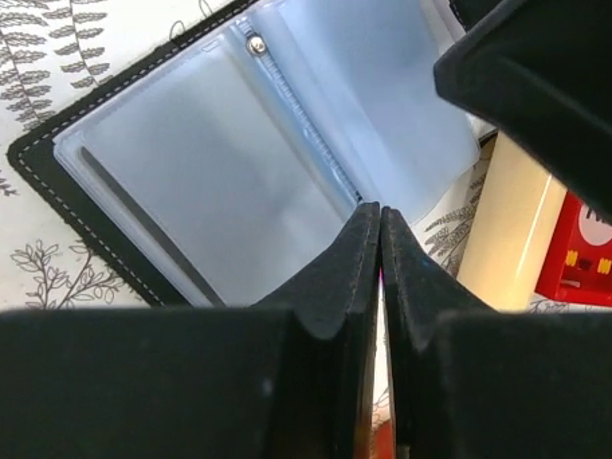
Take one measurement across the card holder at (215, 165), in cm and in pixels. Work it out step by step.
Actual size ≈ 15.4 cm
Edges: (101, 253), (460, 24)
Size in the image = √((460 − 101)² + (253 − 24)²) = 426 px
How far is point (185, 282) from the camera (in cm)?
17.1
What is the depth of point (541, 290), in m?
0.220
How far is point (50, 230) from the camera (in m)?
0.160
